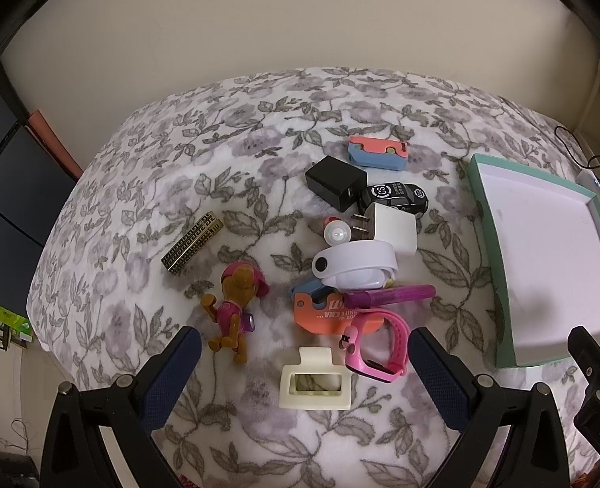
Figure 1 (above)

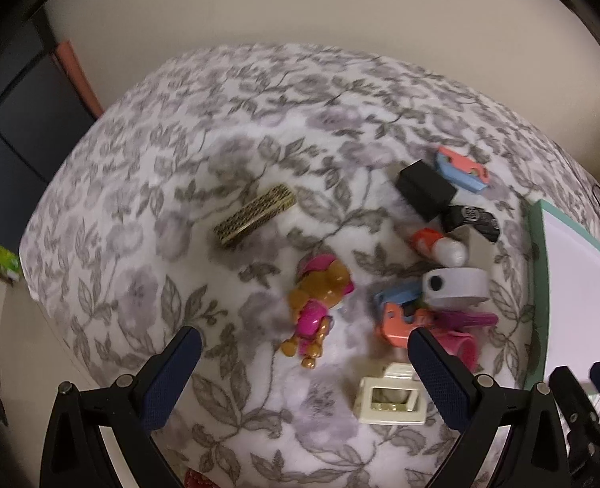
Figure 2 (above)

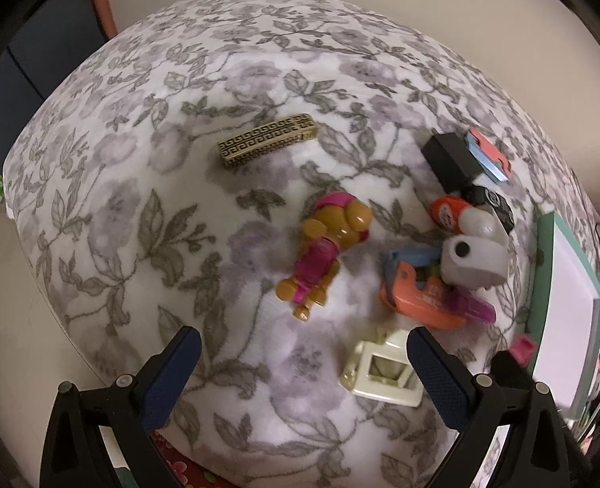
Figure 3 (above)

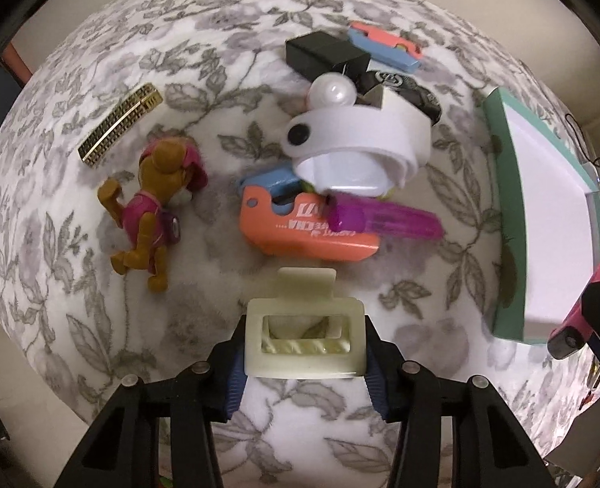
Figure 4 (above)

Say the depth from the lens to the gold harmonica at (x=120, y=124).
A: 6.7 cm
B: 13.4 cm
B
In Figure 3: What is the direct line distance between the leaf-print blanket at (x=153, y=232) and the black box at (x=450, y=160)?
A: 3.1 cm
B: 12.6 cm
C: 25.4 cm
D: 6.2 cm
C
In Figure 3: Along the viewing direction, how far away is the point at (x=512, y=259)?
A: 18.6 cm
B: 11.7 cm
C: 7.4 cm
A
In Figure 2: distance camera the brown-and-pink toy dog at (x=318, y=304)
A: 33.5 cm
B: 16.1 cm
B
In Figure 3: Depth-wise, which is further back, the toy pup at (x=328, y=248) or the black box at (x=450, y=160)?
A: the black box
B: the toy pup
A
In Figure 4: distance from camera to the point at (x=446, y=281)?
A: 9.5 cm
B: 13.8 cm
B
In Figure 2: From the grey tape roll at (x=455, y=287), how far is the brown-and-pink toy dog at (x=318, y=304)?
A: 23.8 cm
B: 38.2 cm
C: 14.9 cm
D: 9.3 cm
D
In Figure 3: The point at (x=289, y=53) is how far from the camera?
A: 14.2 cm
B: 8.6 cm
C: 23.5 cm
C
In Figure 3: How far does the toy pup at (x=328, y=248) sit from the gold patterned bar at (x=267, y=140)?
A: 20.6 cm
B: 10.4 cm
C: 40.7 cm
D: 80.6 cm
B
